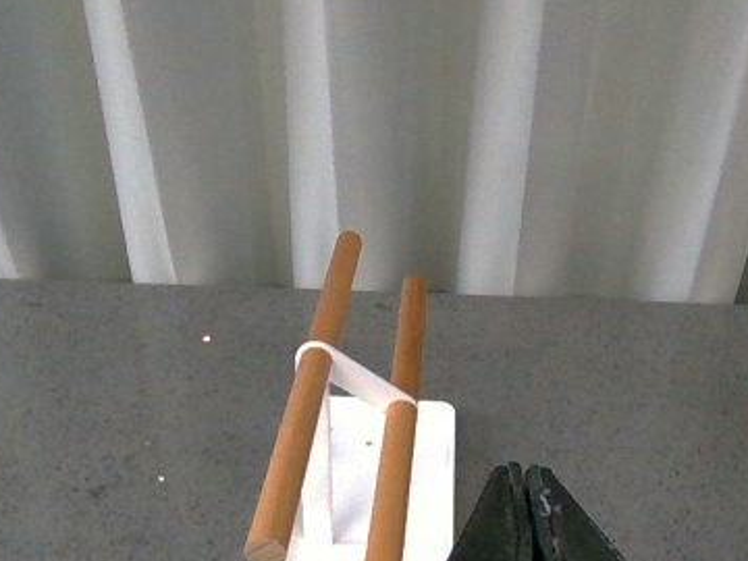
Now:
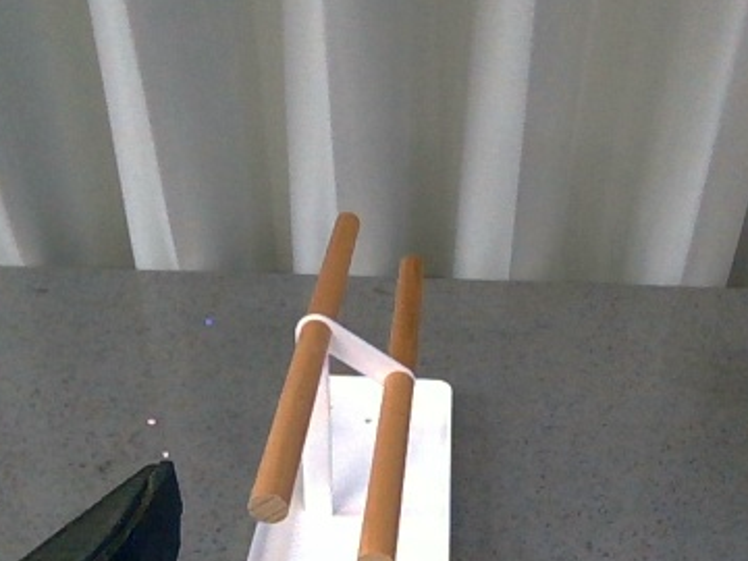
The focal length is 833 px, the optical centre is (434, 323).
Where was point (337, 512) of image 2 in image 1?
[337, 540]
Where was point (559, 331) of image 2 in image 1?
[565, 349]
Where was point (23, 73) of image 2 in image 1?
[19, 83]
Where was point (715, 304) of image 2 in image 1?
[724, 322]
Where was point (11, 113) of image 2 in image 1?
[6, 124]
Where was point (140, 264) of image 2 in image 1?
[137, 278]
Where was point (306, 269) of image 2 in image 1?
[307, 283]
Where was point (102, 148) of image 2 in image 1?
[99, 159]
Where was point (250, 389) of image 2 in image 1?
[248, 410]
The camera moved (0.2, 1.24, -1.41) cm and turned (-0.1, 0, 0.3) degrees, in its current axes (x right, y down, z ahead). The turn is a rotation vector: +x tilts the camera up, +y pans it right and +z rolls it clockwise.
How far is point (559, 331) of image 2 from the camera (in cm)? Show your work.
Match in image 1: (565, 349)
Lens distortion: small
Without the rotation = (565, 349) rotated by (0.1, 0, -0.3) degrees = (565, 347)
Parallax in y = 347 - 331 = 16 px
Pixels from centre = 347 - 323 = 24 px
Depth = (focal length × move down - pixels from centre × move ahead) / parallax = (833 × 1.24 - 24 × (-1.41)) / 16 = (1032.92 - (-33.84)) / 16 = 1066.76 / 16 = 66.7 cm
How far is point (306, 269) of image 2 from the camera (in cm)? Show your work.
Match in image 1: (307, 283)
Lens distortion: small
Without the rotation = (307, 283) rotated by (0.1, 0, -0.3) degrees = (307, 282)
Parallax in y = 282 - 269 = 13 px
Pixels from centre = 282 - 323 = -41 px
Depth = (focal length × move down - pixels from centre × move ahead) / parallax = (833 × 1.24 - (-41) × (-1.41)) / 13 = (1032.92 - 57.81) / 13 = 975.11 / 13 = 75.0 cm
